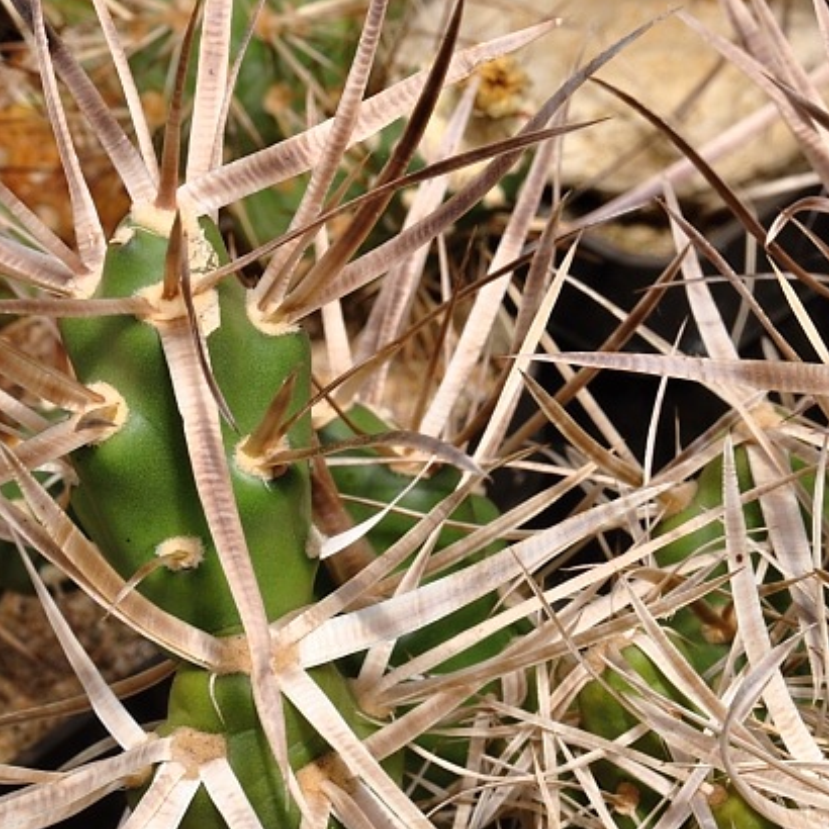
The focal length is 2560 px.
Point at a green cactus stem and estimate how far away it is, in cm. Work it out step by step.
Location: (154, 437)
Edges: (150, 223), (227, 631)
Span in the image = sqrt((227 - 150)^2 + (631 - 223)^2) = 415 px
Physical span ≈ 3.7 cm
Distance from the camera = focal length * physical span / span in the image = 2560 * 3.7 / 415 = 22.8 cm
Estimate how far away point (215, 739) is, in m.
0.230
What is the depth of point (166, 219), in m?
0.227
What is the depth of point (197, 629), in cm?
23.1
